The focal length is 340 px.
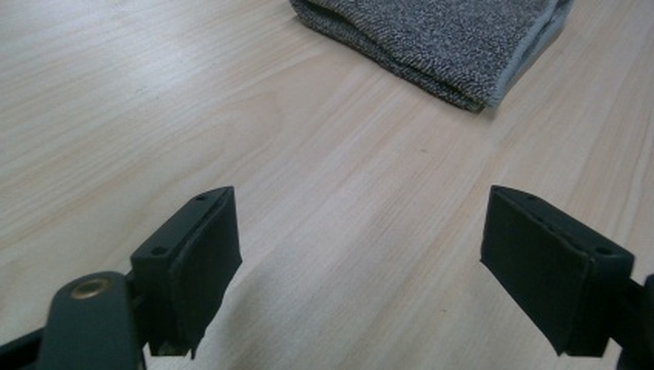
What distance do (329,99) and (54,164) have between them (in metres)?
0.129

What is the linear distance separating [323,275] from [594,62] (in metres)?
0.237

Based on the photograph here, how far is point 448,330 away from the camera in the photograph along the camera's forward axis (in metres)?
0.121

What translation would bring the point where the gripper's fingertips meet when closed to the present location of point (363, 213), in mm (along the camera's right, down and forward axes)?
(6, 5, 31)

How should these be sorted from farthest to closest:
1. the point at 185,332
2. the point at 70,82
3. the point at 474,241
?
the point at 70,82 → the point at 474,241 → the point at 185,332

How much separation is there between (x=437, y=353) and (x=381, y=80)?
0.142m

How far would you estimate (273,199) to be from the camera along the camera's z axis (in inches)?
5.64

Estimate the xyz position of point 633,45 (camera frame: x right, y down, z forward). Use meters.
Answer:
(0.221, -0.101, 0.241)

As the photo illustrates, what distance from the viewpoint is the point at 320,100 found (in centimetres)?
17.8

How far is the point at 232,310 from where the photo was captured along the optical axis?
0.117 m

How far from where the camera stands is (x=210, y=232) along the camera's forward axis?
79 mm

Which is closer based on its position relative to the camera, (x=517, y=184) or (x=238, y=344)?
(x=238, y=344)

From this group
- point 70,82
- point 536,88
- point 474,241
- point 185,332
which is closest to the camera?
point 185,332

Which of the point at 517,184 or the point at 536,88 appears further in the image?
the point at 536,88

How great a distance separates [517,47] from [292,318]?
0.624 ft

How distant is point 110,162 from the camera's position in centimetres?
14.5

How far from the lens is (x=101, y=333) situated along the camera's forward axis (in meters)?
0.052

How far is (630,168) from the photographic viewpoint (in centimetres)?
17.4

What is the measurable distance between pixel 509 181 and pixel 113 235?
17.5 cm

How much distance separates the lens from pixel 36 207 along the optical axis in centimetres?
13.1

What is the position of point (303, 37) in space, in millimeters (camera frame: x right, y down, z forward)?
(-15, -92, 208)

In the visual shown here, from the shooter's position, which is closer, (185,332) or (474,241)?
(185,332)

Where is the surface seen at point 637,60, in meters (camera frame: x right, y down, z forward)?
(0.215, -0.086, 0.230)

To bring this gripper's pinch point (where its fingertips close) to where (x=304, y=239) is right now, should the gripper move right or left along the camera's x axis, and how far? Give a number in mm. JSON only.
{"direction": "left", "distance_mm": 19}

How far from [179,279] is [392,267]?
0.087 metres

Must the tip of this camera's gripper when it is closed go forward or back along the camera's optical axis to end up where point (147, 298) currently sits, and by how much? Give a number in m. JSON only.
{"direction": "back", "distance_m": 0.050}

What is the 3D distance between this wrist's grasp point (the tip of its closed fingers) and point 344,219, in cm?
2.9
